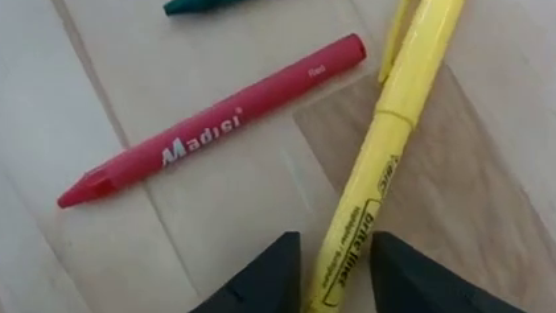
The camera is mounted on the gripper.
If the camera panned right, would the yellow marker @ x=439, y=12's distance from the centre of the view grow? No.
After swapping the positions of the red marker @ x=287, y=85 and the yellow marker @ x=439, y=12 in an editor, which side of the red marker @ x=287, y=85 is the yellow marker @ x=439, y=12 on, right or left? Left.
